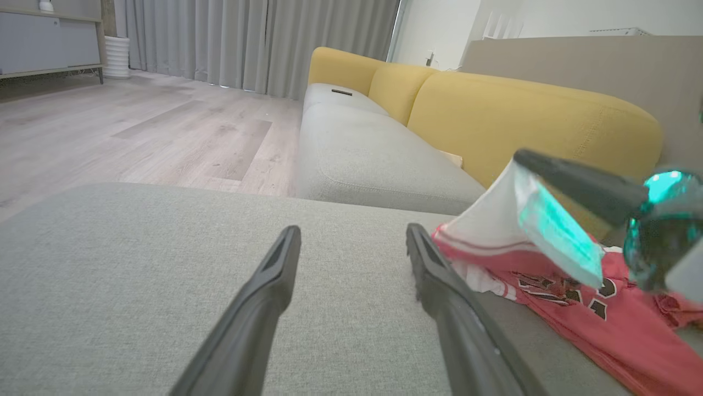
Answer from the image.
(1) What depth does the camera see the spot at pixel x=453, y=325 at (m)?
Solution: 0.065
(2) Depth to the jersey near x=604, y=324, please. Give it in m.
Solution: 0.274
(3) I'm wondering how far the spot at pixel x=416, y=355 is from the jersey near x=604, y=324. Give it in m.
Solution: 0.218
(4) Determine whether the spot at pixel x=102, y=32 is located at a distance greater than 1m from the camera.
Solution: Yes.
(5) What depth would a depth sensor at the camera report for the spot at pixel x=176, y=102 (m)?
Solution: 2.193
